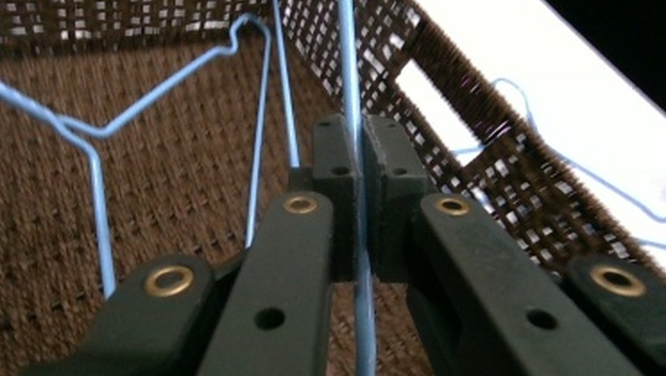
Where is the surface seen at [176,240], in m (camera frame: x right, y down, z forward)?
(-0.092, 0.031, 0.227)

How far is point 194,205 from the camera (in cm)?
24.3

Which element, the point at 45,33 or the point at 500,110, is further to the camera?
the point at 45,33

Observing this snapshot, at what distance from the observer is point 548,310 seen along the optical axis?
5.6 cm

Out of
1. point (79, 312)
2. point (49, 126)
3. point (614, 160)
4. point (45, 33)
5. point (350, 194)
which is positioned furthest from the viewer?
point (614, 160)

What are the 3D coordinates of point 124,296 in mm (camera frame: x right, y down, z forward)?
(-32, 17, 60)

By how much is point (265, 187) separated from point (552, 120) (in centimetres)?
37.6

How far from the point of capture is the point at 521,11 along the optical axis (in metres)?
0.617

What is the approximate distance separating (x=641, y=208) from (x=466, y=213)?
1.552 ft

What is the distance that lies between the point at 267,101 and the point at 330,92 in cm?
5.8

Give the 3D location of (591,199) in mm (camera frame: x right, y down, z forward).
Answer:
(130, 6, 194)

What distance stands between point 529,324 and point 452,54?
0.686 feet

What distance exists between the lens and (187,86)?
0.292 meters

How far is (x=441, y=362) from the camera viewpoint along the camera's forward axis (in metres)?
0.075

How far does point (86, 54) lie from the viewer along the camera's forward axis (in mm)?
278

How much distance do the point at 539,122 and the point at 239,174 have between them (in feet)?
1.190

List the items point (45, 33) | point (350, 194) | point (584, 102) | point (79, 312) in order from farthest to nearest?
point (584, 102), point (45, 33), point (79, 312), point (350, 194)

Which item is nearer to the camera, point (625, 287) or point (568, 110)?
point (625, 287)

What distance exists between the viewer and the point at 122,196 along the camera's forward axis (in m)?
0.232

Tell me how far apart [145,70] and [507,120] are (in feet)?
0.834

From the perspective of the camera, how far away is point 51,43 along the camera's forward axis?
0.272 m

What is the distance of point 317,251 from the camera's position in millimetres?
67

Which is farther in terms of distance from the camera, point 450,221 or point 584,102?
point 584,102
